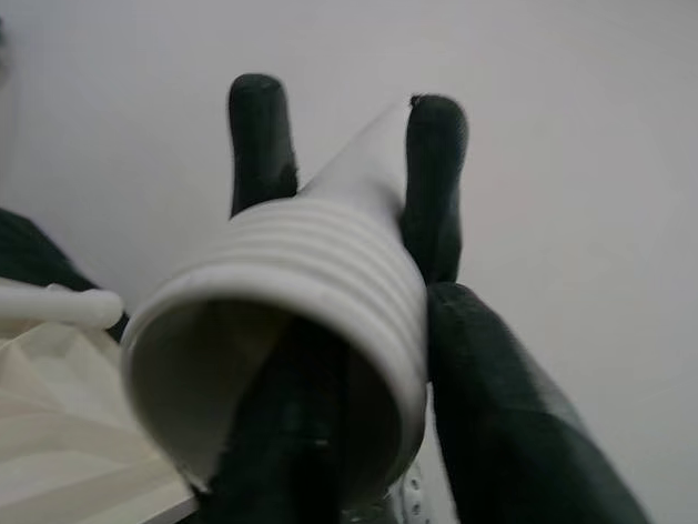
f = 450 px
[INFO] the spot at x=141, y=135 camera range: 33.0 in.
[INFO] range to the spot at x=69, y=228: 32.5 in.
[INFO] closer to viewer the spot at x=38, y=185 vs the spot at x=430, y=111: The spot at x=430, y=111.
